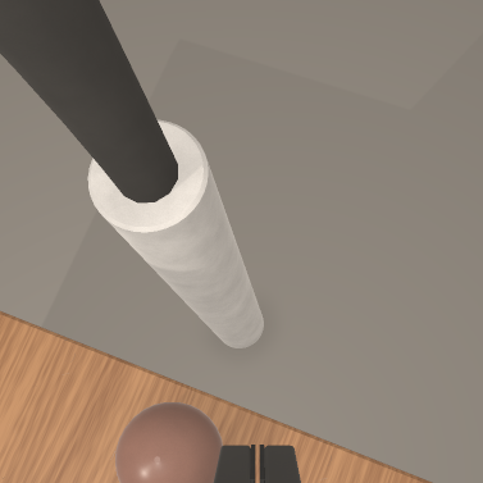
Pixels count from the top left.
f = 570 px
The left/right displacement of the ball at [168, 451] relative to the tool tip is 5 cm left.
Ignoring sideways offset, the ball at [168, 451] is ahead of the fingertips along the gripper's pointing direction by 17 cm.
